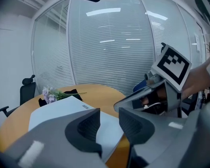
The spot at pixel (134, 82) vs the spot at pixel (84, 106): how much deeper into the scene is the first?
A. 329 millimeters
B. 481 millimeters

B

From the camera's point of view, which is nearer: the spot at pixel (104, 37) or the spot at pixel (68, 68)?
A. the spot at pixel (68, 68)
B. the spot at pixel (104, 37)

B

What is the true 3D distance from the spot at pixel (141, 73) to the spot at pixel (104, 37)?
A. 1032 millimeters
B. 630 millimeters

B

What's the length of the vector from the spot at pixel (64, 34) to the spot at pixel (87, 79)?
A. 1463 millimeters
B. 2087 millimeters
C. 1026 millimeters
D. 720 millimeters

D

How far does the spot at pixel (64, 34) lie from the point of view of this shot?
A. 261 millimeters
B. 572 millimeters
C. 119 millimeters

B

